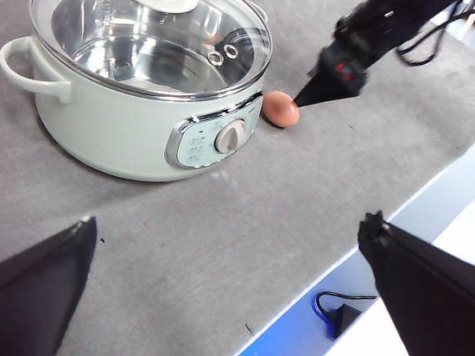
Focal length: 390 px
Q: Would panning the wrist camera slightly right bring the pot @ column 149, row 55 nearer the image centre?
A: no
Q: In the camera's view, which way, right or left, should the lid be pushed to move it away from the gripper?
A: left
